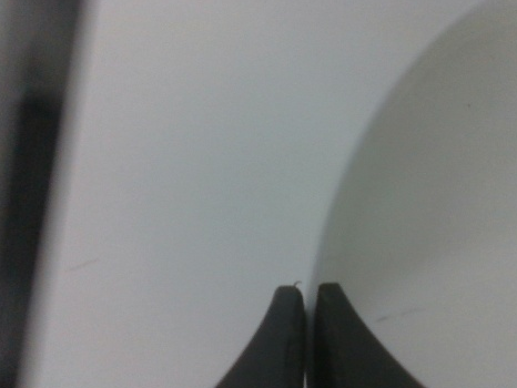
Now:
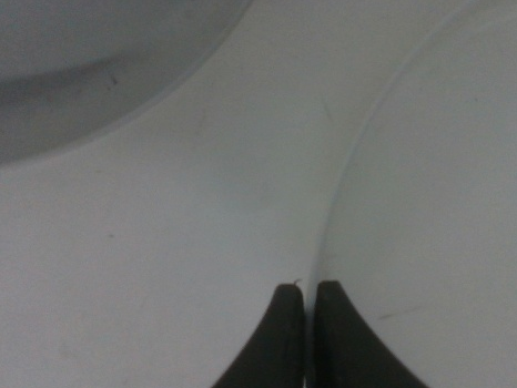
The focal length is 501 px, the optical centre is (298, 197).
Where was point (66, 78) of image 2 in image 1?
out of view
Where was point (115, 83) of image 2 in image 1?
out of view
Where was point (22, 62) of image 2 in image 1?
out of view
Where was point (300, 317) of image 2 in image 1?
on the gripper
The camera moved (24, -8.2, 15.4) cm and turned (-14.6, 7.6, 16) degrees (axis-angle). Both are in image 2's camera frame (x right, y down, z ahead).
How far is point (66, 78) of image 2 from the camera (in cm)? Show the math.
Same point in image 1: out of view, so can't triangulate
Depth ≈ 13.9 cm
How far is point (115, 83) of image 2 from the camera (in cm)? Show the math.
Same point in image 1: out of view, so can't triangulate
Depth ≈ 14.2 cm
